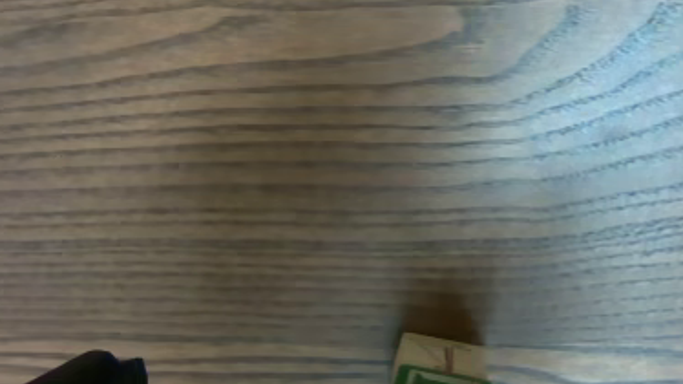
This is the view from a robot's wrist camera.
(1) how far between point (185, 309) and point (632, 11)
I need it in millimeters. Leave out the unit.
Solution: 195
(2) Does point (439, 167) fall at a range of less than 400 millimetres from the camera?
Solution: yes
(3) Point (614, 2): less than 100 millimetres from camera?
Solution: no
